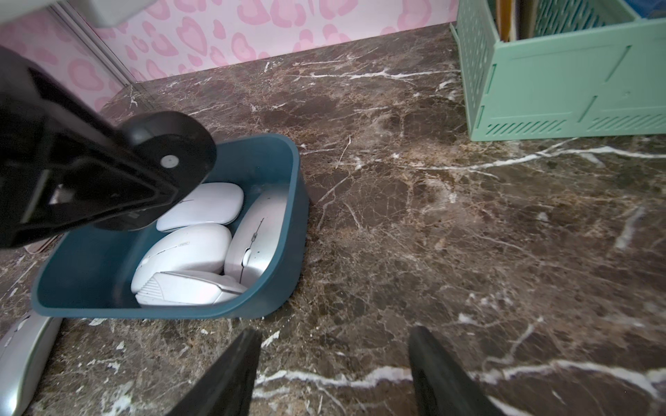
<question>Can you tell how far the surface at <492, 296> is from the camera?</question>
<answer>~17.2 centimetres</answer>
<question>Depth estimate for the surface at <343, 40>, please.</question>
<answer>~48.9 centimetres</answer>
<question>Compute the depth of the surface at <585, 299> in camera coordinates.</question>
<answer>~15.7 centimetres</answer>
<question>Which of these two is further from the camera: the surface at <366, 168>, the surface at <275, 81>?</question>
<answer>The surface at <275, 81></answer>
